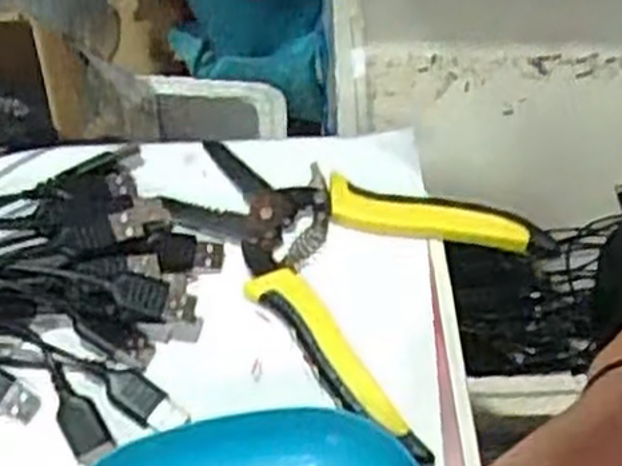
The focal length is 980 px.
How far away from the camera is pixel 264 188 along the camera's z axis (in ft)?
1.447

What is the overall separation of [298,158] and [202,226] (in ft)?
0.186

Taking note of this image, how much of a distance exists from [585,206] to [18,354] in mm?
626

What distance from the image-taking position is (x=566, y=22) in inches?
36.34

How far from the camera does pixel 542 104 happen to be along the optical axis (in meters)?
0.919

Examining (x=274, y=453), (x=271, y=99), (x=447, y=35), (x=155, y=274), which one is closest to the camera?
(x=274, y=453)

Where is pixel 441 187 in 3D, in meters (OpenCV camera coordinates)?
(0.118, -0.041, 0.894)

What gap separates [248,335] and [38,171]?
4.77 inches

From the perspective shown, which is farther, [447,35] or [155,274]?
[447,35]

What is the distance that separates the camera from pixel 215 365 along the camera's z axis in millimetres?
410

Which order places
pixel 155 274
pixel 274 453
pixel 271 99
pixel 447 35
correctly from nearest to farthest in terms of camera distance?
pixel 274 453 → pixel 155 274 → pixel 271 99 → pixel 447 35

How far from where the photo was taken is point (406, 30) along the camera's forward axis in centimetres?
91.5

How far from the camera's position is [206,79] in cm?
84.2

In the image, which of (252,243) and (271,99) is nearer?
(252,243)

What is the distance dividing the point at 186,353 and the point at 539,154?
0.581 m

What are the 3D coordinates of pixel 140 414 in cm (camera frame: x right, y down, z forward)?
(-6.7, 7.2, 38.9)

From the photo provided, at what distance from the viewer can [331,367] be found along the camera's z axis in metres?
0.396

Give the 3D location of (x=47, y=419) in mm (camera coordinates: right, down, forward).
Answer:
(-104, 74, 389)

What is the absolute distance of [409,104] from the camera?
3.051 ft

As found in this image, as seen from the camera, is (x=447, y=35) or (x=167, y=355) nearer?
(x=167, y=355)

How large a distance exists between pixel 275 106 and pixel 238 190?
0.393 metres

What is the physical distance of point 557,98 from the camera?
93.9 cm

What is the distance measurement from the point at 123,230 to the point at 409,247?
0.413 ft
